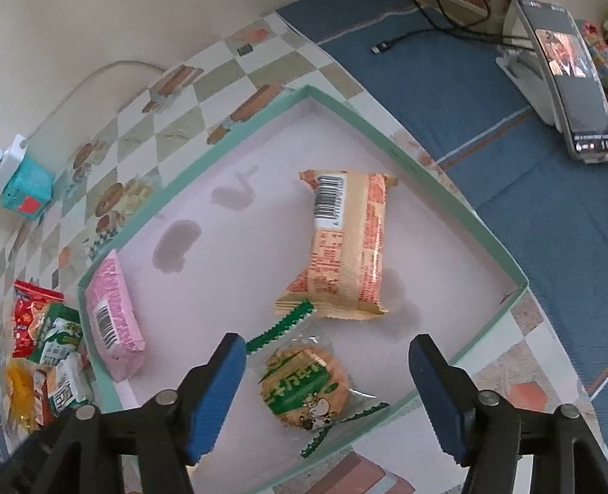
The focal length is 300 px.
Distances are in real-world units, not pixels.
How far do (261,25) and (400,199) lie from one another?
1.151 ft

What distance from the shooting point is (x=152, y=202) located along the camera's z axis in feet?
0.778

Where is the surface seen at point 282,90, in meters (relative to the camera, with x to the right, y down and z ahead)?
(-0.024, -0.164, 0.282)

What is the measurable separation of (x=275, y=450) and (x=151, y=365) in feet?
0.403

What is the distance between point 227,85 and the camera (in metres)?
0.316

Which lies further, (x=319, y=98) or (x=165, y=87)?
(x=165, y=87)

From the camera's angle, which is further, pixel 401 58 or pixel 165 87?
pixel 165 87

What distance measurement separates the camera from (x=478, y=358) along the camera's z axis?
0.155 m

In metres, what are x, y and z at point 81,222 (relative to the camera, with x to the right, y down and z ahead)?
(-0.292, -0.034, 0.313)

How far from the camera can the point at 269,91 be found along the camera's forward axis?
0.945 feet

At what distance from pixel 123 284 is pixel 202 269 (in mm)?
75

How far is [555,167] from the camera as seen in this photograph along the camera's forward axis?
180 millimetres

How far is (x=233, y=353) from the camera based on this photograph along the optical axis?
0.099 meters

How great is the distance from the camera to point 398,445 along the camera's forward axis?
0.149 metres

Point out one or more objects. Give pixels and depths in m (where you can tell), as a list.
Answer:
- shallow green-rimmed box (397, 148): 0.191 m
- black cable (416, 31)
- round green-labelled biscuit pack (304, 385): 0.157 m
- stand (530, 87): 0.207 m
- pink packet (116, 314): 0.196 m
- orange packet (348, 246): 0.164 m

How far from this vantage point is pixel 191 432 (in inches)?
2.45

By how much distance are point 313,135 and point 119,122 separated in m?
0.334

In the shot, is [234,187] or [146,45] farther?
[146,45]
